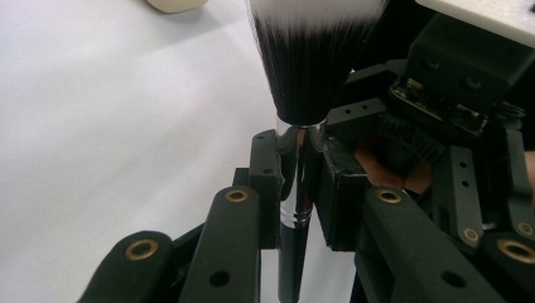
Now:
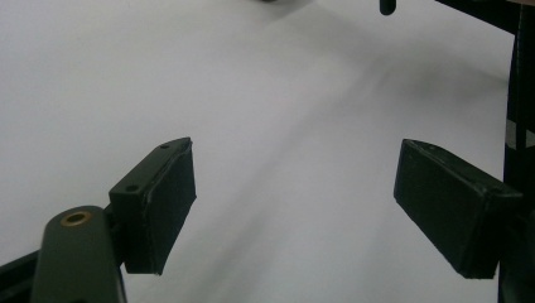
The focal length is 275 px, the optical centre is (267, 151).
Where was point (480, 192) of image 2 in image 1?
on the gripper
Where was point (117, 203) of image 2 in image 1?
on the gripper
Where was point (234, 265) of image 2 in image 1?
out of view
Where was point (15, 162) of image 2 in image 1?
out of view
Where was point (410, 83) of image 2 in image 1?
hidden
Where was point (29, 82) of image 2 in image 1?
out of view
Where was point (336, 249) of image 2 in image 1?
out of view
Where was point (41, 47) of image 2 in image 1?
out of view
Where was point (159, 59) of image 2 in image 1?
out of view
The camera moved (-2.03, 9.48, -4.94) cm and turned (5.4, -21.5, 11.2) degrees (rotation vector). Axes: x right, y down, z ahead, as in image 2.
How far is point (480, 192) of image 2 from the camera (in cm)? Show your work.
In image 1: it moves with the camera, so can't triangulate
Depth by eye ≈ 6.9 cm
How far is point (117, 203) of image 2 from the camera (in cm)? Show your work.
In image 1: it moves with the camera, so can't triangulate
Depth by eye ≈ 6.7 cm
